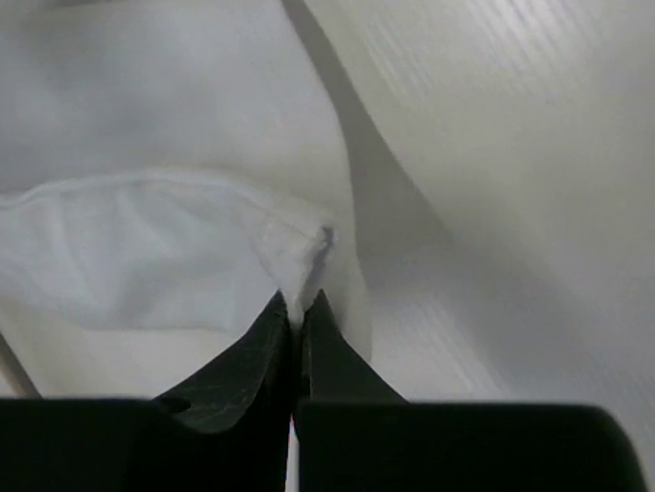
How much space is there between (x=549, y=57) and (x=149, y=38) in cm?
18.4

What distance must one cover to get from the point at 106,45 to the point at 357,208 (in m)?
0.154

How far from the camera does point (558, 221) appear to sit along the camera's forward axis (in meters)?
0.226

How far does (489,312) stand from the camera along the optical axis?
0.248 meters

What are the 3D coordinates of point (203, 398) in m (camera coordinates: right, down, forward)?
(-0.017, 0.021, 0.079)

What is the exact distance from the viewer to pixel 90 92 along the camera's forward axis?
11.59 inches

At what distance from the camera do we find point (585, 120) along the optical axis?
0.212 m

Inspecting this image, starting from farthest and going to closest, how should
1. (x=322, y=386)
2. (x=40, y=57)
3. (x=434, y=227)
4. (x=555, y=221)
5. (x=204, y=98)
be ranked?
(x=40, y=57) > (x=204, y=98) > (x=434, y=227) > (x=555, y=221) > (x=322, y=386)

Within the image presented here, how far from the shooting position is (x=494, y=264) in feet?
0.792

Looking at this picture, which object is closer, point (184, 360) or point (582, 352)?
point (582, 352)

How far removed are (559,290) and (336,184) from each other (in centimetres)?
10.3

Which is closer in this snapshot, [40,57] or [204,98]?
[204,98]

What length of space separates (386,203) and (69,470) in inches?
8.98

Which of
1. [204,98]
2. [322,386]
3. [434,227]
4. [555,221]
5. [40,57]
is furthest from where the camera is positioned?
[40,57]

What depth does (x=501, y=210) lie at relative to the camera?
234mm

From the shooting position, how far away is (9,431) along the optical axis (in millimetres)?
33

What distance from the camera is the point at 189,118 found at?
0.275m

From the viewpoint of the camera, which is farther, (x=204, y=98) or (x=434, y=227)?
(x=204, y=98)

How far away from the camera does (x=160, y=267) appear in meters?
0.268

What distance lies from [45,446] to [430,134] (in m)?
0.221

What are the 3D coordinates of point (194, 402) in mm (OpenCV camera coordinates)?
(-18, 21, 77)

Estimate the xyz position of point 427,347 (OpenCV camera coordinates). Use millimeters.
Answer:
(46, 46, 265)

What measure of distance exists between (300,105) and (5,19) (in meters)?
0.194
